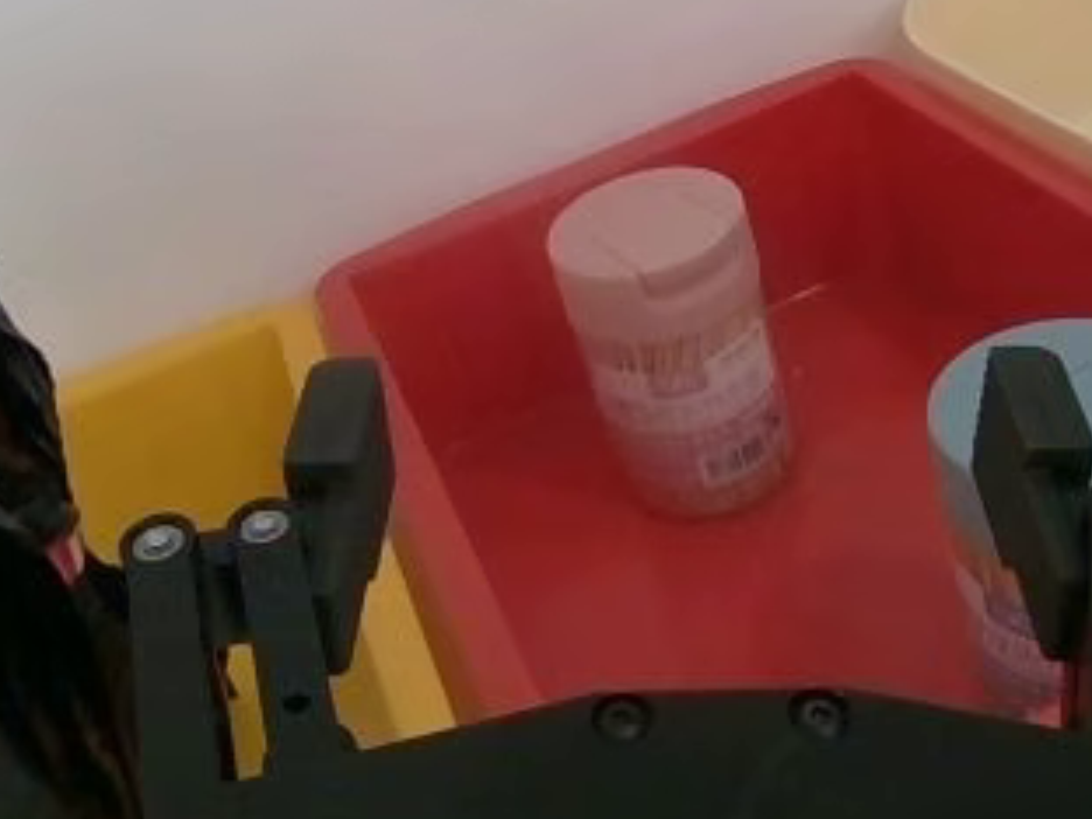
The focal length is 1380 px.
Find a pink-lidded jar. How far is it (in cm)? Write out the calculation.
Location: (652, 250)
Opposite edges: (634, 177), (718, 514)
Apparent span = sqrt((718 - 634)^2 + (514 - 177)^2) = 347 px
True span ≈ 9.4 cm
Depth = focal length * true span / apparent span = 1380 * 9.4 / 347 = 37.4 cm
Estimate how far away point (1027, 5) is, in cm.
48.7
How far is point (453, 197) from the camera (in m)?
0.417
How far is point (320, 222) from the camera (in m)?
0.399
